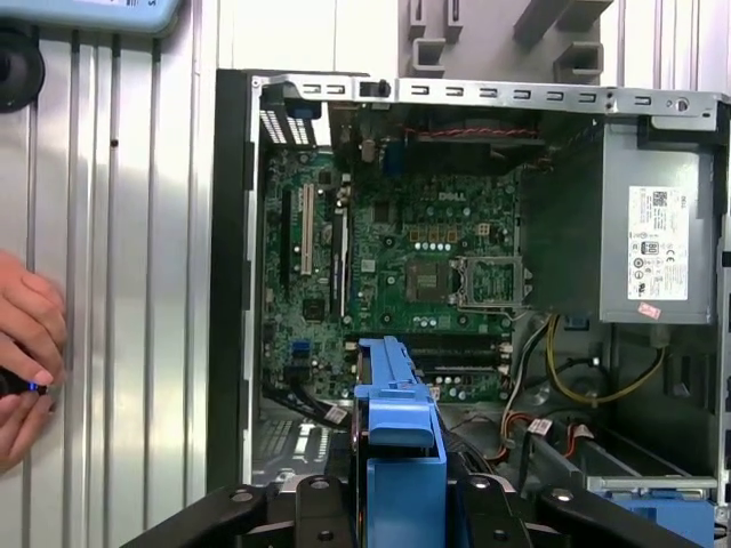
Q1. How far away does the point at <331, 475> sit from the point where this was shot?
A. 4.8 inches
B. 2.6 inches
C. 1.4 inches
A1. A.

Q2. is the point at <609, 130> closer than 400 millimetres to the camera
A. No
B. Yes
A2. B.

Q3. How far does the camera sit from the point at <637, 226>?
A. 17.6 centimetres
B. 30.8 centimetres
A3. B.

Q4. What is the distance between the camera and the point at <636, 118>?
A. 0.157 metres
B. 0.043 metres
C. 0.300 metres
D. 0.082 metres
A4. C.

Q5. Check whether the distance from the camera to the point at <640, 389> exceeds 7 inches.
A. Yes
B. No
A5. A.

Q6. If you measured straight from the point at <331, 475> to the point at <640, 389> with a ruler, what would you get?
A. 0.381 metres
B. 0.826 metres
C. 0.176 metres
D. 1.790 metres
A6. A.

